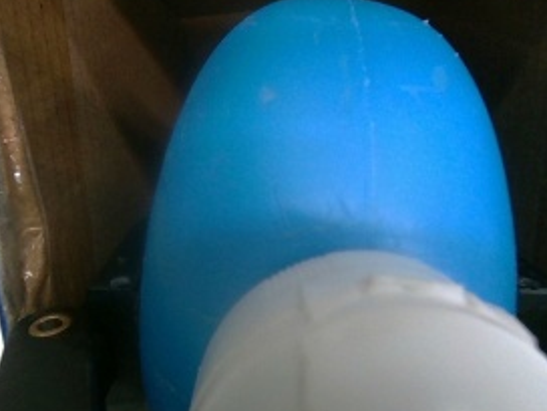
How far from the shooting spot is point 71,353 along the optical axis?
0.072 metres

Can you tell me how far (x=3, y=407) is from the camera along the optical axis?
61 millimetres

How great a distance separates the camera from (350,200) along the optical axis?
0.074m

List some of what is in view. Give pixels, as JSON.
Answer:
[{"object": "smooth blue bottle", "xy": [334, 142]}, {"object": "white cap", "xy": [375, 363]}]

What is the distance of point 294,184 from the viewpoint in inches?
2.89

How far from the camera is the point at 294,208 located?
7.3 centimetres

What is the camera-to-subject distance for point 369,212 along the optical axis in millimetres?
74

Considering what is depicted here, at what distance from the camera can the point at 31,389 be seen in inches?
2.55
